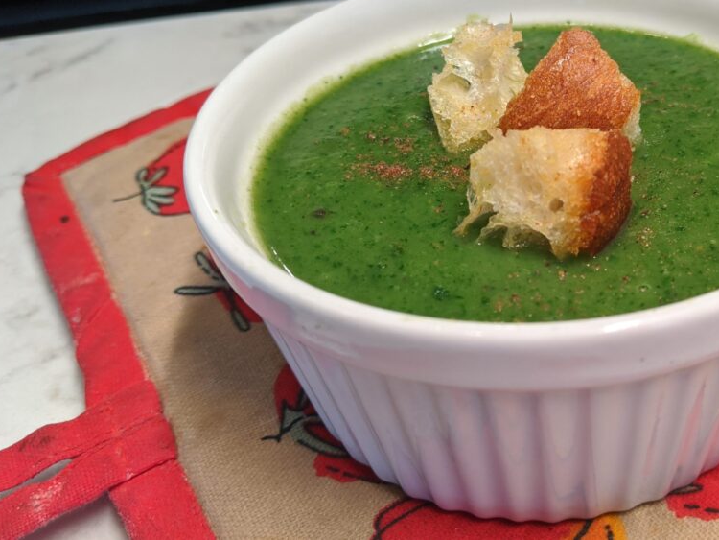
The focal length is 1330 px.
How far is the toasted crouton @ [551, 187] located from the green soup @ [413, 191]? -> ~3.0 centimetres
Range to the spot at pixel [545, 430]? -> About 17.3 centimetres.
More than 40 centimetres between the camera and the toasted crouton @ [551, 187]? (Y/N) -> N
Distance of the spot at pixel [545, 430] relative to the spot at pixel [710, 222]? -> roughly 4.1 centimetres
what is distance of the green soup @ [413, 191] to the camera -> It's about 20.4 centimetres away.
